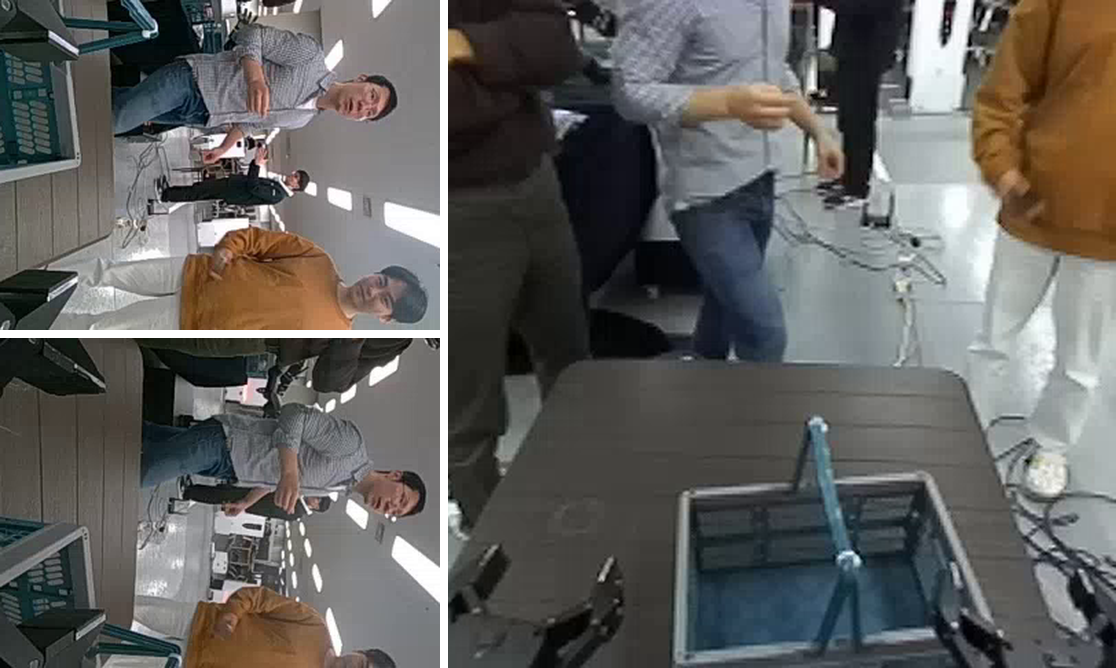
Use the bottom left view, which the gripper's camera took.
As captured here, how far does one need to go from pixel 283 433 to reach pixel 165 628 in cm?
103.1

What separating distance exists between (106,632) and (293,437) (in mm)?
868

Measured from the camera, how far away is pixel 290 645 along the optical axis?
1256mm

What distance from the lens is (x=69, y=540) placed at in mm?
326

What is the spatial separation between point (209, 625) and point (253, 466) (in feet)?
2.464

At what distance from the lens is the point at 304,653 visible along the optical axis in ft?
4.023

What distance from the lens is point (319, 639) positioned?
1277 millimetres

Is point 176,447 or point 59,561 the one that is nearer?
point 59,561

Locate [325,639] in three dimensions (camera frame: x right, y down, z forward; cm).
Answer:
(47.1, 61.4, 128.2)

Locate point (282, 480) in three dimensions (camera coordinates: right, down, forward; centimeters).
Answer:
(22.2, -8.0, 103.8)

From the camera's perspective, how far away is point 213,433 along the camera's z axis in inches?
46.63

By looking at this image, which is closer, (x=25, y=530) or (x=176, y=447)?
(x=25, y=530)

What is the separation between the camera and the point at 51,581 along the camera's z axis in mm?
363

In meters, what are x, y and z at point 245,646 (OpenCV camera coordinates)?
(0.111, 0.618, 1.264)

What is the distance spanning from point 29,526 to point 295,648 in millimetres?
1193

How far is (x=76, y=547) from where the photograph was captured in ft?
1.122

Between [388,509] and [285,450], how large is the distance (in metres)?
0.495

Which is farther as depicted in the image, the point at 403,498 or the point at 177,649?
the point at 403,498

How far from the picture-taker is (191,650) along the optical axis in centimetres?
129.0

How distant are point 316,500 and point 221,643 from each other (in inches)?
86.15

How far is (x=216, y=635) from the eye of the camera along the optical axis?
1.294 metres
